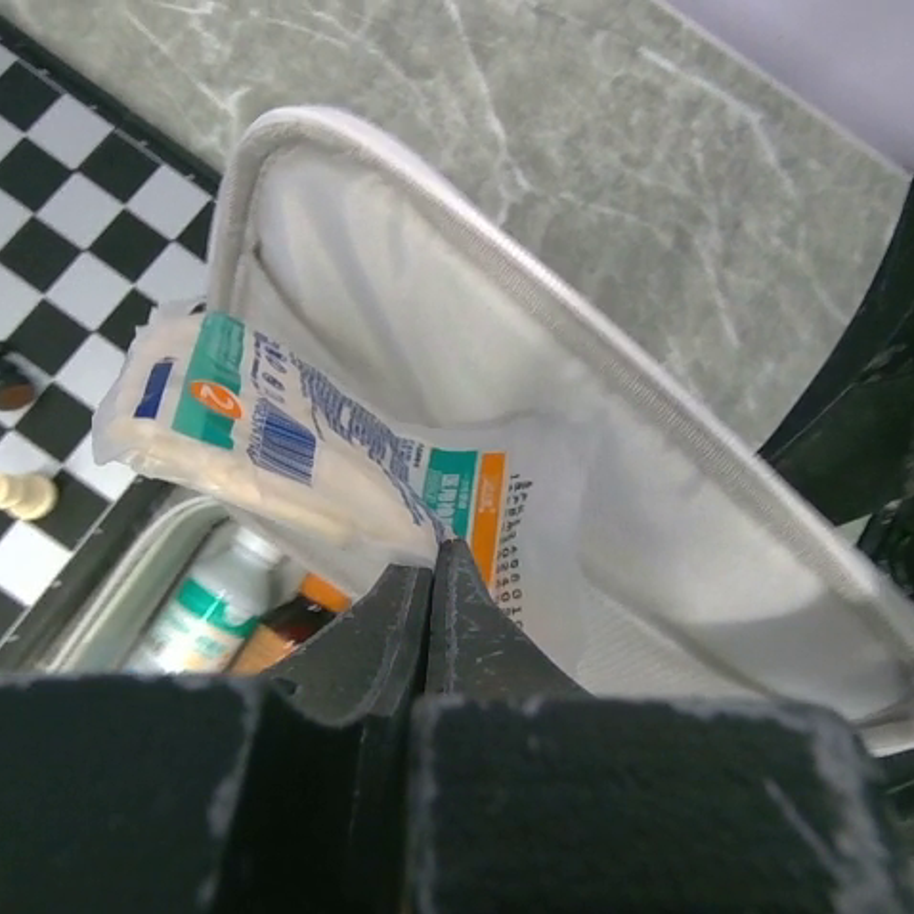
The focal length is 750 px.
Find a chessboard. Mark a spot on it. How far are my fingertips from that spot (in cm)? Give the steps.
Where the fingertips would meet: at (441, 552), depth ≈ 14.9 cm
Chessboard: at (29, 215), depth ≈ 43.5 cm
Forward = object depth - fingertip depth = 43.5 - 14.9 = 28.6 cm
Right of the fingertips ≈ -25.4 cm
Down from the fingertips ≈ -16.4 cm
Straight-line distance = √(forward² + right² + down²) = √(28.6² + (-25.4)² + (-16.4)²) = 41.6 cm
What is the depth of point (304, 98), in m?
0.491
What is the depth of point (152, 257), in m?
0.442
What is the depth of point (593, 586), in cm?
22.7
